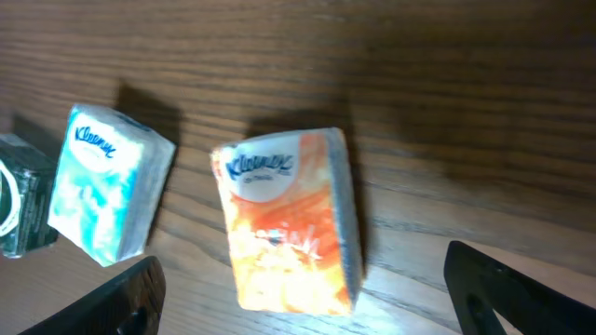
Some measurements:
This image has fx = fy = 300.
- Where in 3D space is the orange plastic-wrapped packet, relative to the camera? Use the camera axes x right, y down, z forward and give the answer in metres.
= -0.005, 0.002, 0.116
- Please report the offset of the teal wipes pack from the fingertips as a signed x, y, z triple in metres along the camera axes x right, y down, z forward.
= -0.087, -0.040, 0.051
